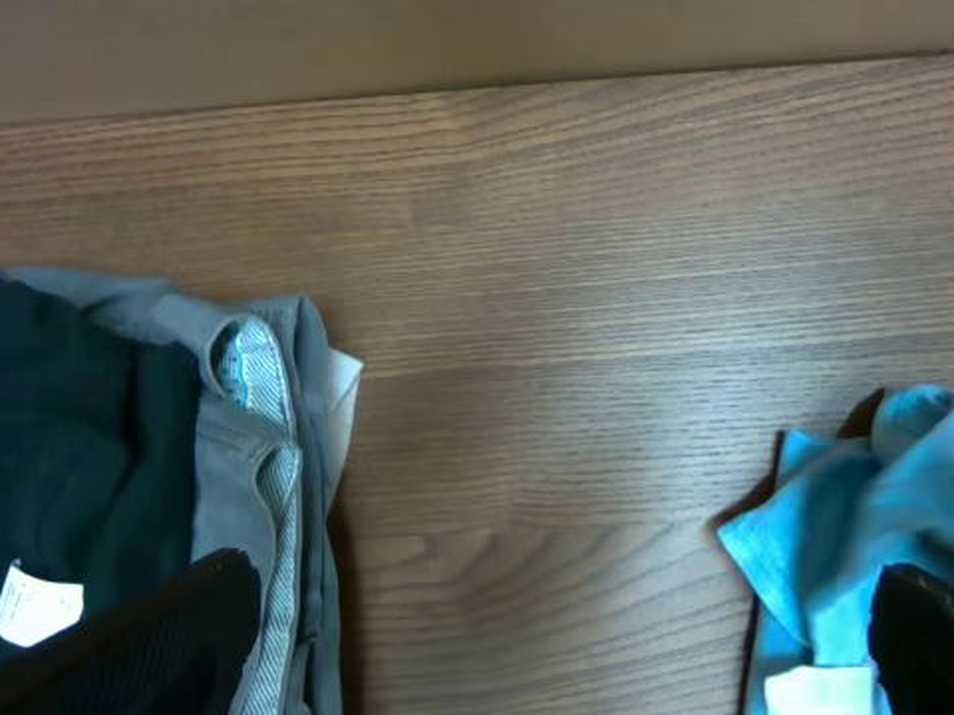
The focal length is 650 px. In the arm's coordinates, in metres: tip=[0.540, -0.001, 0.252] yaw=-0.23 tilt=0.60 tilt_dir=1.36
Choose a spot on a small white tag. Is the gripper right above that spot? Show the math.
Small white tag: pixel (38, 604)
Spot straight below the gripper: (571, 491)
Offset right in the image ≈ -0.209 m
Offset up in the image ≈ -0.041 m
Image right, in the arm's axes = (cos(yaw), sin(yaw)) = (cos(-0.23), sin(-0.23)) = (0.974, -0.228)
Image up, in the arm's axes = (-sin(yaw), cos(yaw)) = (0.228, 0.974)
Move = offset right * image right + offset up * image up = -0.209 * (0.974, -0.228) + (-0.041) * (0.228, 0.974) = (-0.213, 0.008) m
Target = tip + move = (0.540, -0.001) + (-0.213, 0.008) = (0.327, 0.007) m
Length of the move = sqrt((-0.213)^2 + 0.008^2) = 0.213 m
Lined up (within 0.02 m)? 0.213 >= 0.02, so no
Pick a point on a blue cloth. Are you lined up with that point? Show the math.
Blue cloth: pixel (837, 505)
Spot straight below the gripper: (571, 491)
Offset right in the image ≈ 0.133 m
Offset up in the image ≈ -0.005 m
Image right, in the arm's axes = (cos(yaw), sin(yaw)) = (cos(-0.23), sin(-0.23)) = (0.974, -0.228)
Image up, in the arm's axes = (-sin(yaw), cos(yaw)) = (0.228, 0.974)
Move = offset right * image right + offset up * image up = 0.133 * (0.974, -0.228) + (-0.005) * (0.228, 0.974) = (0.128, -0.035) m
Target = tip + move = (0.540, -0.001) + (0.128, -0.035) = (0.668, -0.036) m
Length of the move = sqrt(0.128^2 + (-0.035)^2) = 0.133 m
Lined up (within 0.02 m)? 0.133 >= 0.02, so no
